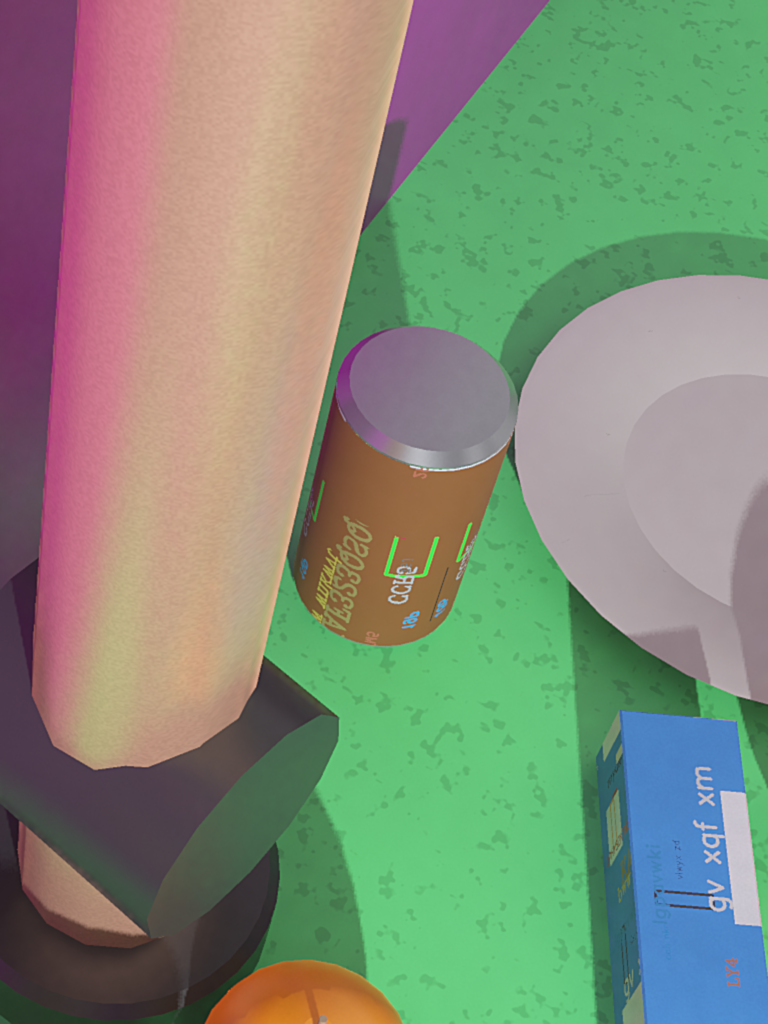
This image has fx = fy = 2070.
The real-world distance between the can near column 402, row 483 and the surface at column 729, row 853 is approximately 7 in.
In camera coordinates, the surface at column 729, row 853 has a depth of 29 in.
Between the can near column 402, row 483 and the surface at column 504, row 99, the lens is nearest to the can near column 402, row 483.
